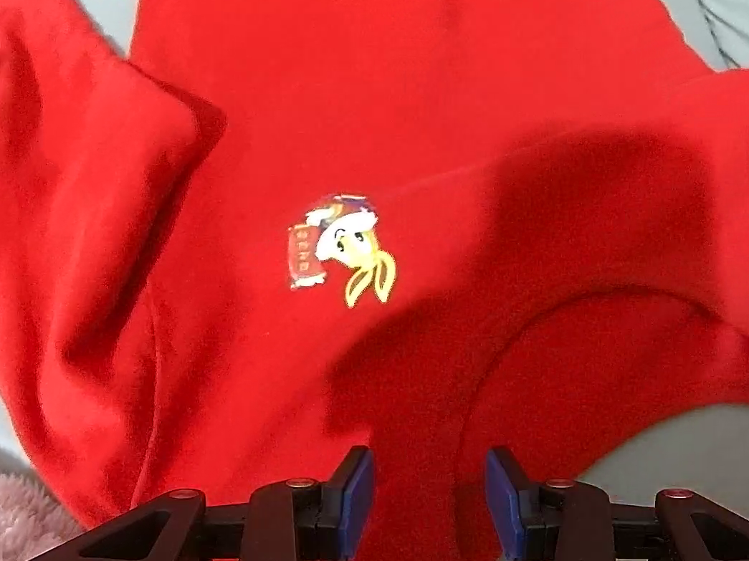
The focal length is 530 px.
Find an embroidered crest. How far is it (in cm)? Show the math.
Location: (337, 231)
Endpoints: (288, 257), (379, 246)
Span in the image = sqrt((379 - 288)^2 + (257 - 246)^2) = 92 px
Real span ≈ 3.7 cm
Depth = focal length * real span / span in the image = 530 * 3.7 / 92 = 21.3 cm
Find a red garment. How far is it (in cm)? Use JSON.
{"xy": [588, 238], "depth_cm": 23.0}
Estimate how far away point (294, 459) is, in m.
0.177
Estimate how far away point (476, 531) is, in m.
0.178
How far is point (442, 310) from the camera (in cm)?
20.5
